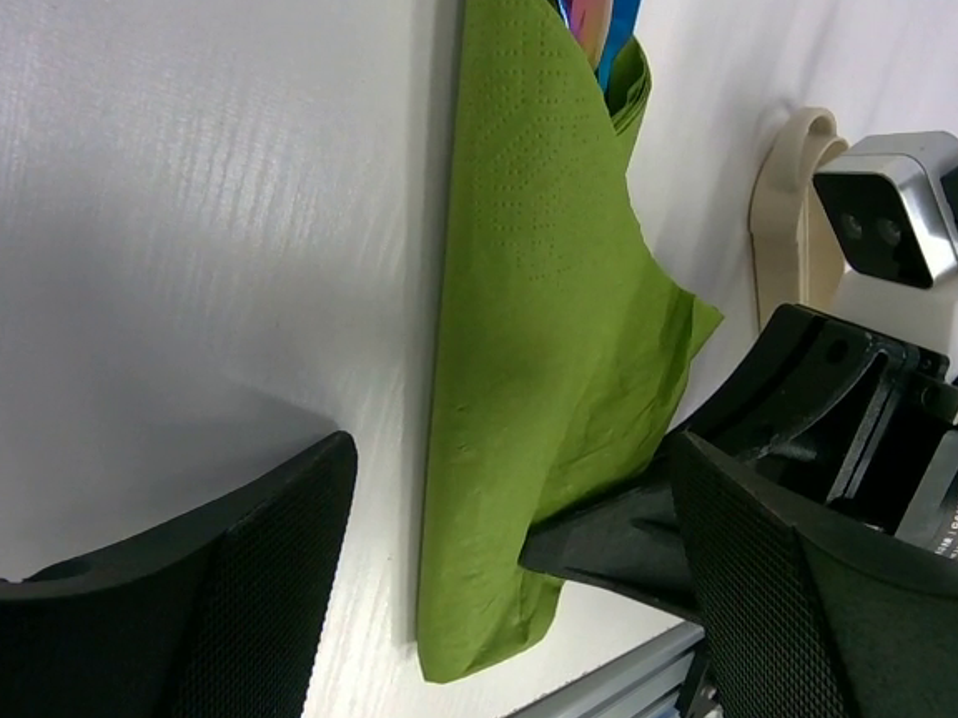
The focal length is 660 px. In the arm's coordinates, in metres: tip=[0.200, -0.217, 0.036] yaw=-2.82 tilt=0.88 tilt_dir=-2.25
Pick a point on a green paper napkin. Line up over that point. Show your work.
Green paper napkin: at (571, 338)
Spot straight below the gripper: (456, 423)
Offset right in the image ≈ 0.029 m
Offset up in the image ≈ 0.018 m
Image right, in the arm's axes = (cos(yaw), sin(yaw)) = (cos(-2.82), sin(-2.82)) = (-0.949, -0.316)
Image up, in the arm's axes = (-sin(yaw), cos(yaw)) = (0.316, -0.949)
Move = offset right × image right + offset up × image up = 0.029 × (-0.949, -0.316) + 0.018 × (0.316, -0.949) = (-0.022, -0.026) m
New position = tip + move = (0.200, -0.217) + (-0.022, -0.026) = (0.178, -0.243) m
Distance to move = √((-0.022)² + (-0.026)²) = 0.034 m
Lined up already (within 0.02 m)? 0.034 ≥ 0.02, so no
